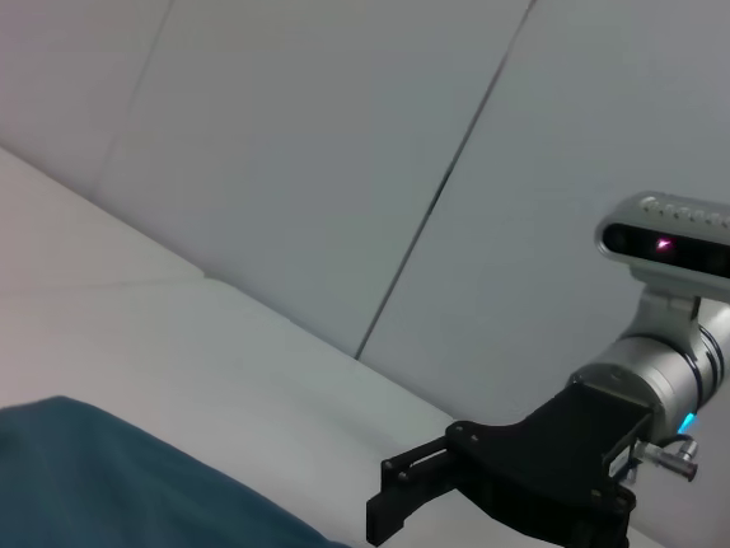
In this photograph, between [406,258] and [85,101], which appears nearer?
[406,258]

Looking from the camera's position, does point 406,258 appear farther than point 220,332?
Yes

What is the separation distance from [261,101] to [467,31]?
24.1 cm

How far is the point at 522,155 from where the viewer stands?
30.93 inches

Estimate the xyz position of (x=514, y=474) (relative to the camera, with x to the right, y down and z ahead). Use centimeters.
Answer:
(6.2, 8.3, 32.0)

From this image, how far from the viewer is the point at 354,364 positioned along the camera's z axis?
2.697ft

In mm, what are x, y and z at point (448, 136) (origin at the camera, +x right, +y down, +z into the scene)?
(87, -143, 809)

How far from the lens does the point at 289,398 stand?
0.644 m

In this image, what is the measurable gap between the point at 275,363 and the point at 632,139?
0.403 metres

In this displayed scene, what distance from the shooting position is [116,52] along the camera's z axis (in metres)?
0.933

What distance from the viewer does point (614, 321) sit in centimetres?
76.7

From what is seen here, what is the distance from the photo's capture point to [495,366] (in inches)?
31.68

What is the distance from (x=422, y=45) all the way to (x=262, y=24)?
18.8 centimetres

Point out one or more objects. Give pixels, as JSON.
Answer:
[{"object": "shirt", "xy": [117, 504]}]

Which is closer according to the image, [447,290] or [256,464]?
[256,464]

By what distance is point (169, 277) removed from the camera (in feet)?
2.635

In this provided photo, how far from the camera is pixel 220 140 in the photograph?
2.938 ft

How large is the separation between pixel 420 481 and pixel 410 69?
0.572 m
